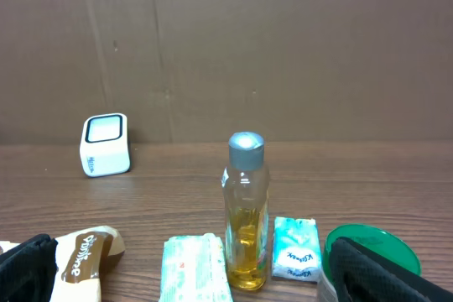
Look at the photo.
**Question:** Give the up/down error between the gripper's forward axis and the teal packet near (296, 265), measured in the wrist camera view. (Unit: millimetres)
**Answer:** 159 millimeters down.

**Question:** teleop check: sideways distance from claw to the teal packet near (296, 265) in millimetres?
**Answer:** 101 millimeters to the right.

